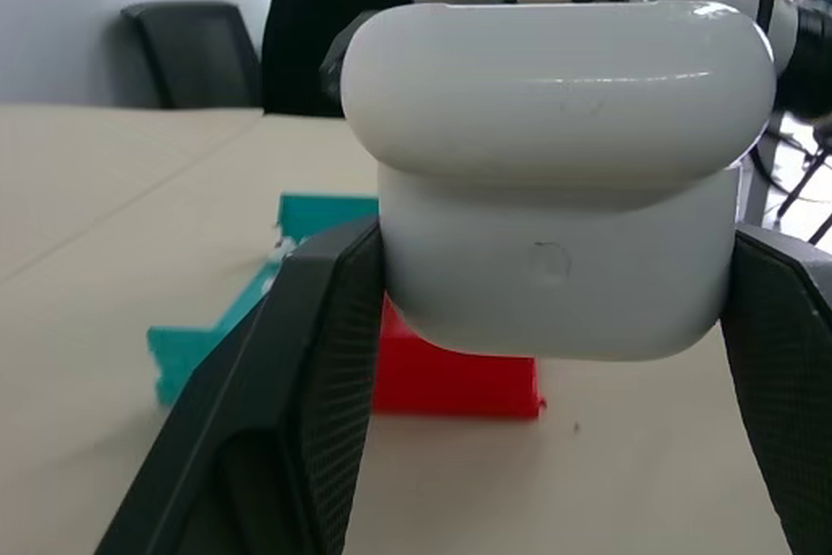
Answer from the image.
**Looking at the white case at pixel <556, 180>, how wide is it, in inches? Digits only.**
1.9

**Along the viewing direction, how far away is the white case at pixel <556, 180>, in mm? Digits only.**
81

